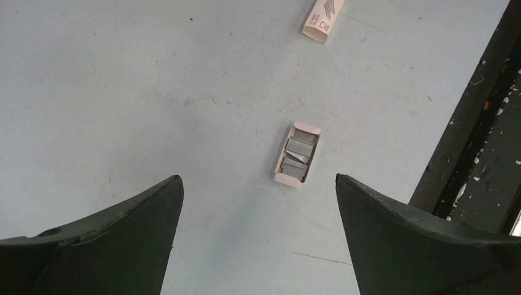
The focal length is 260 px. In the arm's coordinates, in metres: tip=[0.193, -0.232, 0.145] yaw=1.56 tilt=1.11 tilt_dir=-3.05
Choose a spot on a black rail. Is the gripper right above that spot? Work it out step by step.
Black rail: at (485, 123)
Spot straight below the gripper: (286, 191)
Error right in the picture ≈ 0.199 m
Error up in the picture ≈ 0.064 m
Picture right, in the arm's axes = (cos(yaw), sin(yaw)) = (cos(1.56), sin(1.56)) = (0.011, 1.000)
Picture up, in the arm's axes = (-sin(yaw), cos(yaw)) = (-1.000, 0.011)
Move = error right × picture right + error up × picture up = 0.199 × (0.011, 1.000) + 0.064 × (-1.000, 0.011) = (-0.062, 0.200) m
Target = tip + move = (0.193, -0.232) + (-0.062, 0.200) = (0.131, -0.032) m
Distance to move = √((-0.062)² + 0.200²) = 0.209 m
Lined up (within 0.02 m)? 0.209 ≥ 0.02, so no
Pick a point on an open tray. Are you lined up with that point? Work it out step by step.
Open tray: at (280, 177)
Spot straight below the gripper: (286, 191)
Error right in the picture ≈ -0.004 m
Error up in the picture ≈ 0.014 m
Picture right, in the arm's axes = (cos(yaw), sin(yaw)) = (cos(1.56), sin(1.56)) = (0.011, 1.000)
Picture up, in the arm's axes = (-sin(yaw), cos(yaw)) = (-1.000, 0.011)
Move = error right × picture right + error up × picture up = -0.004 × (0.011, 1.000) + 0.014 × (-1.000, 0.011) = (-0.014, -0.004) m
Target = tip + move = (0.193, -0.232) + (-0.014, -0.004) = (0.179, -0.236) m
Distance to move = √((-0.014)² + (-0.004)²) = 0.015 m
Lined up (within 0.02 m)? 0.015 < 0.02, so yes
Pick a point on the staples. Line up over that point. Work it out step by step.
Staples: at (299, 151)
Spot straight below the gripper: (286, 191)
Error right in the picture ≈ 0.016 m
Error up in the picture ≈ 0.041 m
Picture right, in the arm's axes = (cos(yaw), sin(yaw)) = (cos(1.56), sin(1.56)) = (0.011, 1.000)
Picture up, in the arm's axes = (-sin(yaw), cos(yaw)) = (-1.000, 0.011)
Move = error right × picture right + error up × picture up = 0.016 × (0.011, 1.000) + 0.041 × (-1.000, 0.011) = (-0.041, 0.016) m
Target = tip + move = (0.193, -0.232) + (-0.041, 0.016) = (0.152, -0.216) m
Distance to move = √((-0.041)² + 0.016²) = 0.044 m
Lined up already (within 0.02 m)? 0.044 ≥ 0.02, so no
